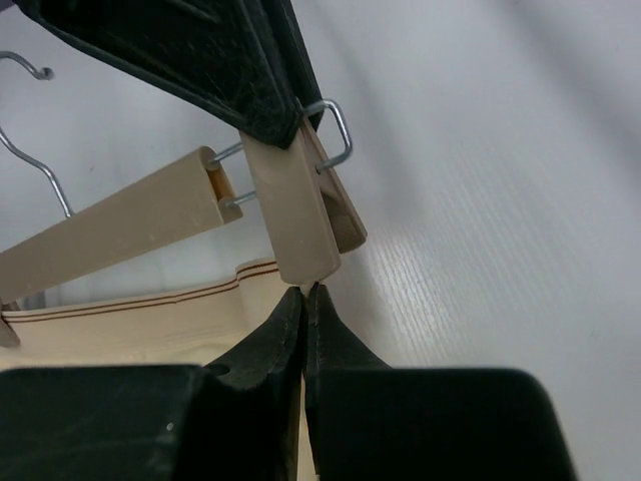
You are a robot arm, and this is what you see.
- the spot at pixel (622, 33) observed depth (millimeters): 246
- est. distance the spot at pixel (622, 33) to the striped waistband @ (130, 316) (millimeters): 363
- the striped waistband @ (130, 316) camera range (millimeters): 259
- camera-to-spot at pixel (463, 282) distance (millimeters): 221
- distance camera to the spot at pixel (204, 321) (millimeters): 249
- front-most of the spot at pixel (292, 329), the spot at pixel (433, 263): spot at pixel (292, 329)
